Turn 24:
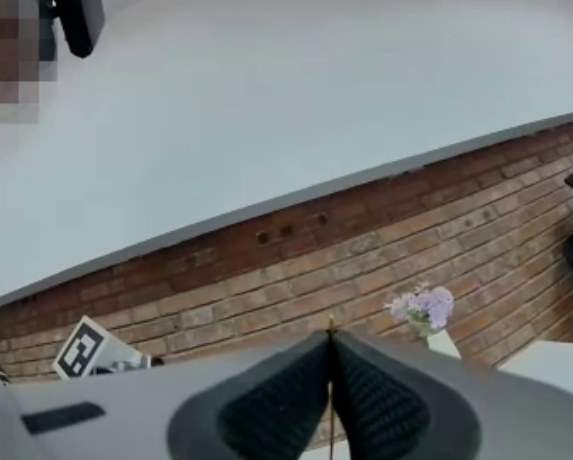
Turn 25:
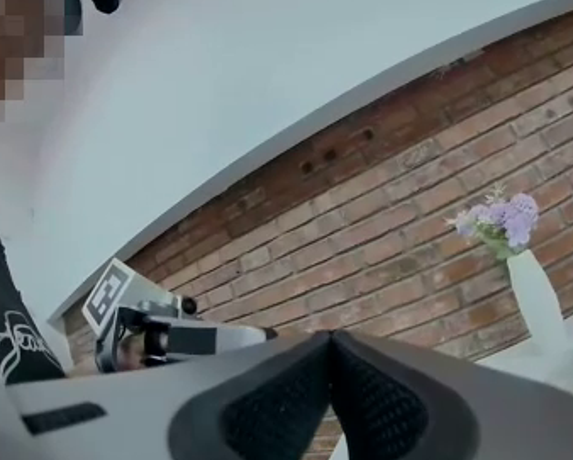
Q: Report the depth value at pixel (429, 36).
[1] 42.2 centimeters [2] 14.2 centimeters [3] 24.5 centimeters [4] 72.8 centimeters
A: [1]
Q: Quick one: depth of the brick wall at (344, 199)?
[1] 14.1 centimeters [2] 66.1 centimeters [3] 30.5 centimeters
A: [2]
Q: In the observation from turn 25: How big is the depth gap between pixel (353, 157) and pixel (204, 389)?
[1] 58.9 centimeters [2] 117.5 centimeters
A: [1]
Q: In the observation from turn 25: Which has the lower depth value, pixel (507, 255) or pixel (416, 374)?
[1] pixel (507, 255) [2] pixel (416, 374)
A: [2]
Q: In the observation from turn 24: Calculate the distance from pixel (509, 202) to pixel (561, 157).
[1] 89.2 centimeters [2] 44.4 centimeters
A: [2]
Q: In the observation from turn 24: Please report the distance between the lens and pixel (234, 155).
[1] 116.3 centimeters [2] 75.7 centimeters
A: [2]
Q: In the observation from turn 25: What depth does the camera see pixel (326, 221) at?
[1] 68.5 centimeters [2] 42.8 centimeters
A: [1]
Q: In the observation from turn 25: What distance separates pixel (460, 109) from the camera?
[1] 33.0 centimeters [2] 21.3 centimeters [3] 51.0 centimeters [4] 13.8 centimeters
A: [3]
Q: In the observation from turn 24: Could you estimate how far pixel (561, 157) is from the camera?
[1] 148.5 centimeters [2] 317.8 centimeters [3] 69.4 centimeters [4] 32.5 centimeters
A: [3]
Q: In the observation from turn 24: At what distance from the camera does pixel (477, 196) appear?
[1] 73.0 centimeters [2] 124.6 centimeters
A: [1]
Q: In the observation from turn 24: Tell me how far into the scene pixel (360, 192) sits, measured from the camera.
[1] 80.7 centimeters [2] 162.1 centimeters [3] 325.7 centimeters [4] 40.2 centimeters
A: [1]
